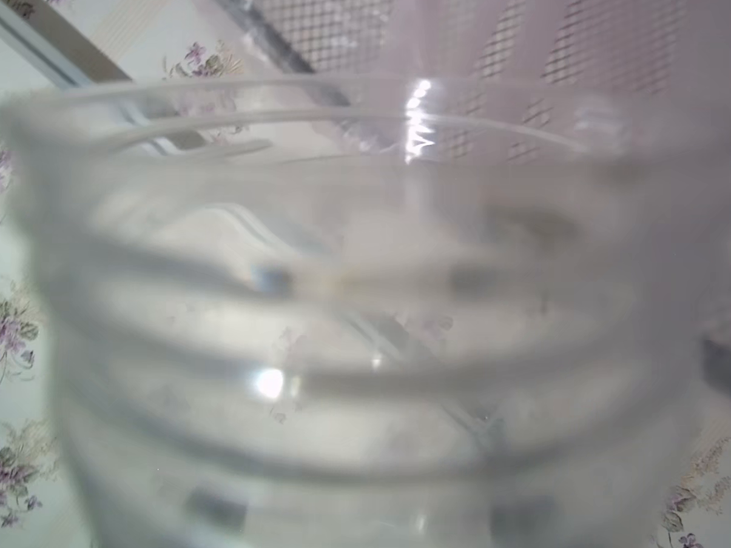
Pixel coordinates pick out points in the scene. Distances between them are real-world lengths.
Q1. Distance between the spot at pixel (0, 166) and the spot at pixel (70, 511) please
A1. 455 millimeters

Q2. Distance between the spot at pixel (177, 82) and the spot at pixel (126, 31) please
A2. 78 millimeters

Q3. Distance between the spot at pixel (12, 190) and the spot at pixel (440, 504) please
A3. 612 millimeters

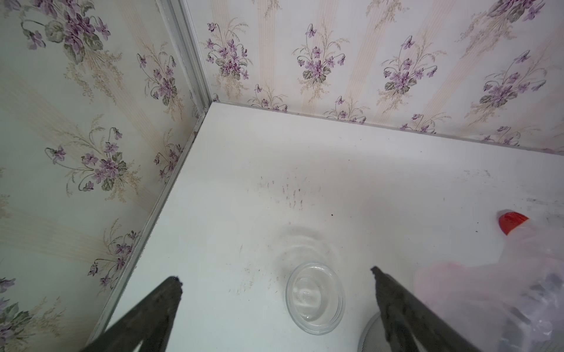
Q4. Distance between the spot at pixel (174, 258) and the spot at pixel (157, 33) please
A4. 433 millimeters

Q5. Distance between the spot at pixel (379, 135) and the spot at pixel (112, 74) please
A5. 603 millimeters

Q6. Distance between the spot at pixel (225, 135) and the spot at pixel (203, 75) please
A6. 178 millimeters

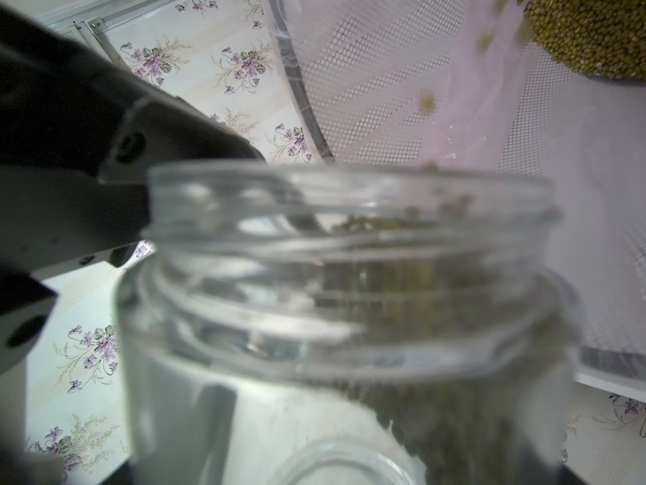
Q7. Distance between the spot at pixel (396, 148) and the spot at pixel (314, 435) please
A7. 196 millimeters

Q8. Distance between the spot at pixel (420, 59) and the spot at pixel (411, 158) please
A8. 69 millimeters

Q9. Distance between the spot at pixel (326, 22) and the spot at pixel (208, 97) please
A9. 612 millimeters

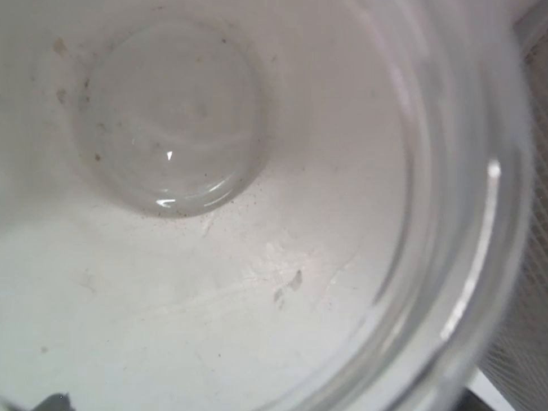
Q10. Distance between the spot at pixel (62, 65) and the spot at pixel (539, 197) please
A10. 151 millimeters

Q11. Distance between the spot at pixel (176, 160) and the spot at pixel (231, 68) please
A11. 36 millimeters

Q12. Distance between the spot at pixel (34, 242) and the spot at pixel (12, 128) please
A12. 38 millimeters

